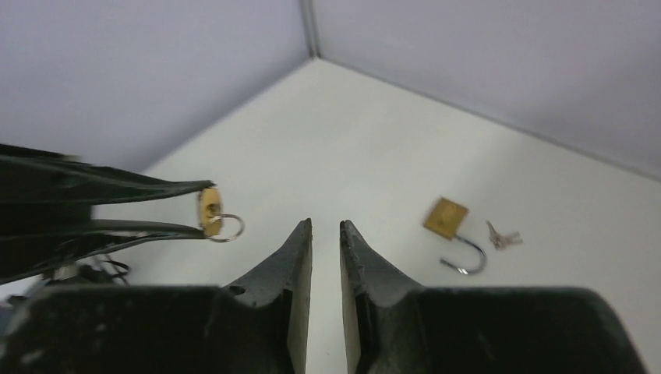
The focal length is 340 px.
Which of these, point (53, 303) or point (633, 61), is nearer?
point (53, 303)

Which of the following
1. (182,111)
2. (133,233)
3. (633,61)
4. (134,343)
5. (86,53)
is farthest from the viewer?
(182,111)

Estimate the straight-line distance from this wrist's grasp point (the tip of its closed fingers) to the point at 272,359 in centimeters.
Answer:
8.9

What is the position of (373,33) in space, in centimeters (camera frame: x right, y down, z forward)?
(10.8, -37.4, 80.9)

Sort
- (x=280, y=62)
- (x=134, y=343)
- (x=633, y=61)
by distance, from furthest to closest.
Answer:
1. (x=280, y=62)
2. (x=633, y=61)
3. (x=134, y=343)

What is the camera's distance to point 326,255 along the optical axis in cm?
55.0

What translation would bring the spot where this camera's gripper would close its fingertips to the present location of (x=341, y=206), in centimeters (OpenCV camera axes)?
(2.5, 1.7, 46.1)

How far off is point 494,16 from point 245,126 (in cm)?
55.5

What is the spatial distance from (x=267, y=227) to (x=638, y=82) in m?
0.64

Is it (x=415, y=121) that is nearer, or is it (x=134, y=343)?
(x=134, y=343)

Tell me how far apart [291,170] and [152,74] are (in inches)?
14.05

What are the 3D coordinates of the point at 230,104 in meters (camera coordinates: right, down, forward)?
(-0.256, -0.219, 0.876)

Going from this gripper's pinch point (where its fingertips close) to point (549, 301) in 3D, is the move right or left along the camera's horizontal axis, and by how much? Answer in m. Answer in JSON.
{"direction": "right", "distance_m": 0.024}

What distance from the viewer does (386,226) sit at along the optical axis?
0.57 meters

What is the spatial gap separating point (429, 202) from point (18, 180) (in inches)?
21.37

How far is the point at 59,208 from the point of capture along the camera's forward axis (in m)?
0.17

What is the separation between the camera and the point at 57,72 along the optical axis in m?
0.58

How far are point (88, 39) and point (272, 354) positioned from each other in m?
0.74

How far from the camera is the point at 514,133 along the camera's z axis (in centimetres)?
67.1

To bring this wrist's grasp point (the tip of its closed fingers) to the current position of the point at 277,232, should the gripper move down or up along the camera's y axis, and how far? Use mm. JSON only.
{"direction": "down", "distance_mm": 61}

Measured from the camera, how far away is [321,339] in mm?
466

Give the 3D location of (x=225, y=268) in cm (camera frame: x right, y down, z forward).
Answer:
(-17.1, 13.3, 55.9)

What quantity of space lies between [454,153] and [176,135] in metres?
0.63

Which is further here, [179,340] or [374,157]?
[374,157]

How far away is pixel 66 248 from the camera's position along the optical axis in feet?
0.56

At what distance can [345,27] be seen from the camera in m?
0.86

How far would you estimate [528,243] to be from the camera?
0.52 meters
